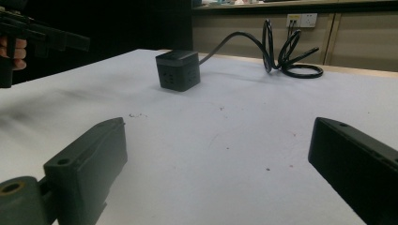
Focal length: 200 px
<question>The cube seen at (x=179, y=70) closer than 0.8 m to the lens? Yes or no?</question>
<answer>yes</answer>
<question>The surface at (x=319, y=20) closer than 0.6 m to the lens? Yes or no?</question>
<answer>no</answer>
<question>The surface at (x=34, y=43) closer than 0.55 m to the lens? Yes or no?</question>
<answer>yes</answer>
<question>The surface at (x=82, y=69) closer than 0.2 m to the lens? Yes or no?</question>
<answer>no</answer>
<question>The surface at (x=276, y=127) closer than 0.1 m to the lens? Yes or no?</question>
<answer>no</answer>
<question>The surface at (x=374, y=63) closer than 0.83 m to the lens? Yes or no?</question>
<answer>no</answer>
